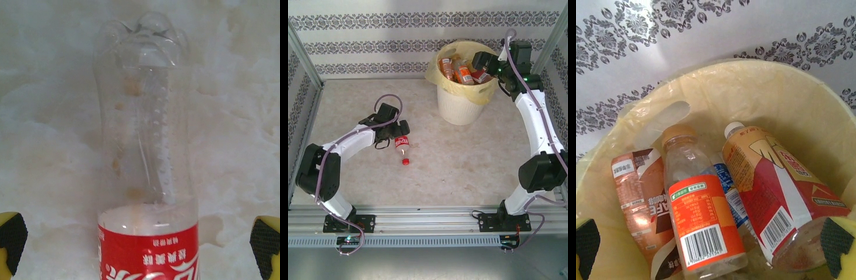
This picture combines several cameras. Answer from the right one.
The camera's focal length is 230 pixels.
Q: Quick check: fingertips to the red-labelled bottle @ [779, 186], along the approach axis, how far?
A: around 8.4 centimeters
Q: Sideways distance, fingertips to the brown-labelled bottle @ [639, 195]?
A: 7.2 centimeters to the left
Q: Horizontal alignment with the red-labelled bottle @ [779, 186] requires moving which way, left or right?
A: right
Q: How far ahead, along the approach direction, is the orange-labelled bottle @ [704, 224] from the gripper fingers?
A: around 7.7 centimeters
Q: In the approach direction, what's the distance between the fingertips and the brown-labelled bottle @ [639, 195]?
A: around 12.1 centimeters
